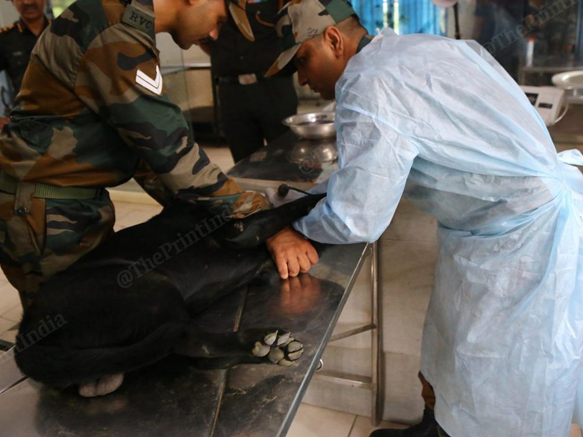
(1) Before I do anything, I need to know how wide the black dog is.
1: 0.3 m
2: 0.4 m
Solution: 1
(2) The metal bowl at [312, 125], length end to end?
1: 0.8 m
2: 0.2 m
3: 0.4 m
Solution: 2
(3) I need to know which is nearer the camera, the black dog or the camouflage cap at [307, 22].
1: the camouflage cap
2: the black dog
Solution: 2
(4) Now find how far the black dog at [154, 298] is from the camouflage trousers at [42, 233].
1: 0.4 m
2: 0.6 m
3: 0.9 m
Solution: 1
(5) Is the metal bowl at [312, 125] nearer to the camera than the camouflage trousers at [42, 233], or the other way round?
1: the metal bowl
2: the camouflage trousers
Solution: 2
